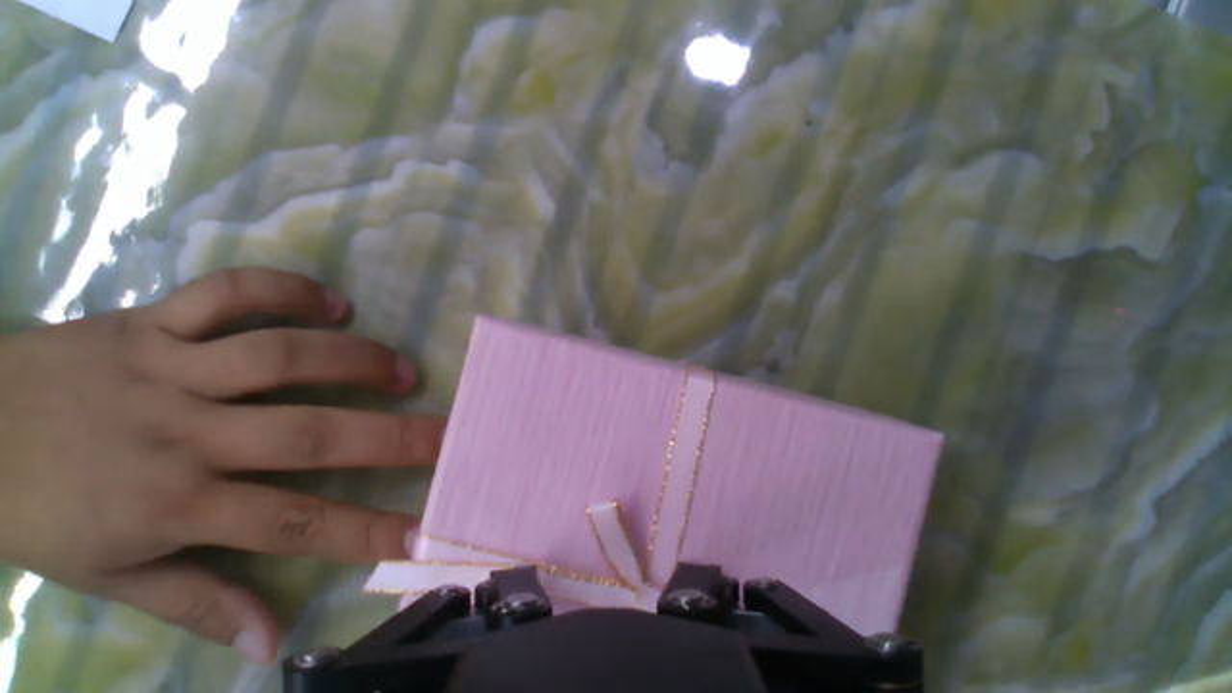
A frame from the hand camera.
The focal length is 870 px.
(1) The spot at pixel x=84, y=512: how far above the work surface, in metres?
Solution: 0.062
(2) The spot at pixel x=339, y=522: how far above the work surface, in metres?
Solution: 0.040
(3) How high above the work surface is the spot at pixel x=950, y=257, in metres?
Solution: 0.000
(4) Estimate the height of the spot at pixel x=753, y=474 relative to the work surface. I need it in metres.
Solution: 0.104
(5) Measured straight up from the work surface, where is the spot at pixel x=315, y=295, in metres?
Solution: 0.015
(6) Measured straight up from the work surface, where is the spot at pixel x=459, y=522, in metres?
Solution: 0.109
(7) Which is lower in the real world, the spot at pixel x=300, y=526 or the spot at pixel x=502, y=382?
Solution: spot at pixel x=300, y=526
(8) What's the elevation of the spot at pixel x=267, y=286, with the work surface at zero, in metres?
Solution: 0.027
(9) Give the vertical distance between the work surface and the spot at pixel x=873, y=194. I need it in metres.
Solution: 0.000
